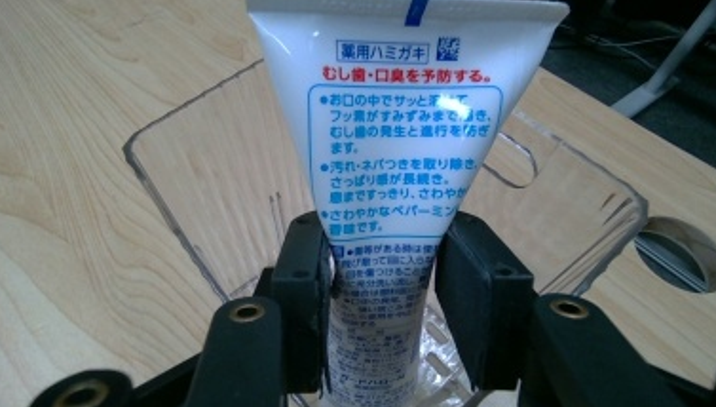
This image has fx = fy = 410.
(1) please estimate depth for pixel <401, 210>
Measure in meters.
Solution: About 0.086 meters.
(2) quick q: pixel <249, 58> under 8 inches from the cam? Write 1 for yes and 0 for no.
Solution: 0
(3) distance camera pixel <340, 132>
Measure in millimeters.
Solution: Roughly 81 millimeters from the viewpoint.
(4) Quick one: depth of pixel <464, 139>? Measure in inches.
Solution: It's roughly 3.3 inches from the lens.
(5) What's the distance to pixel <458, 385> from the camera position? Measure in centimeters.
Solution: About 18.3 centimeters.
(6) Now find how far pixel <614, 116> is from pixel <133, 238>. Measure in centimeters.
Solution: Close to 32.9 centimeters.
